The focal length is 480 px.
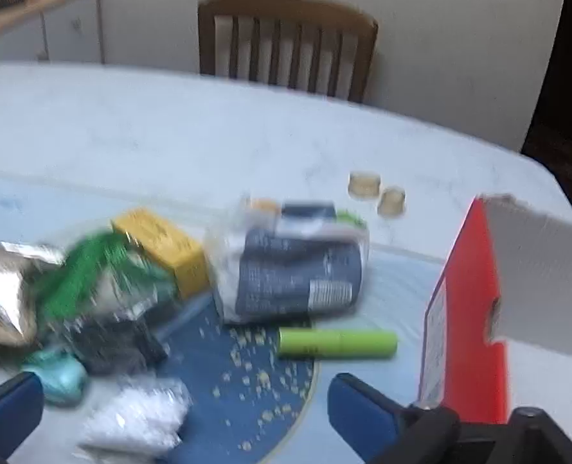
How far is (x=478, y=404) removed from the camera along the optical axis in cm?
19.1

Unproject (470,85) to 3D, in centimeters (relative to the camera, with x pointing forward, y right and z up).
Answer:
(124.2, 53.3, 41.3)

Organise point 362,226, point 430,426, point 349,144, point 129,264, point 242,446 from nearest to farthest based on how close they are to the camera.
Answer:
point 430,426 → point 242,446 → point 129,264 → point 362,226 → point 349,144

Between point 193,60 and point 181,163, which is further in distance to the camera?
point 193,60

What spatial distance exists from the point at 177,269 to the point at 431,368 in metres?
0.179

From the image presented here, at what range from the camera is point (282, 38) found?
47.26 inches

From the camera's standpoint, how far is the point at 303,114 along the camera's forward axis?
1.959 feet

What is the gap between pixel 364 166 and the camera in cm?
51.4

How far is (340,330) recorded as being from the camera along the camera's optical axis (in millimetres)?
309

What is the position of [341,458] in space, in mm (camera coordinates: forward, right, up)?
(254, 37, -129)

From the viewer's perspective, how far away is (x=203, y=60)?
118.7 centimetres

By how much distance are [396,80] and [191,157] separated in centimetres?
95.2

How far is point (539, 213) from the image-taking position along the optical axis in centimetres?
28.4

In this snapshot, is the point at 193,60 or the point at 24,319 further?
the point at 193,60

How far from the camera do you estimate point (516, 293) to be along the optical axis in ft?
1.049

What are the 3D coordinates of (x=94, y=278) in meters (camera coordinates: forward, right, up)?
(0.275, -0.116, -0.028)

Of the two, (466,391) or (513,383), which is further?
(513,383)

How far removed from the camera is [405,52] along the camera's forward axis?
47.99 inches

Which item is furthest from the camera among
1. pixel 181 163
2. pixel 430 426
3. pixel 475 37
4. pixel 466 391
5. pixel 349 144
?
pixel 475 37

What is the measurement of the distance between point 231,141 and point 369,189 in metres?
0.162

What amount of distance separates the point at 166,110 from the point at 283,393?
0.406 meters

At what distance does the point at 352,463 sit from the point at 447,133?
0.489m

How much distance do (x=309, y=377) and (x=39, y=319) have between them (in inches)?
6.87
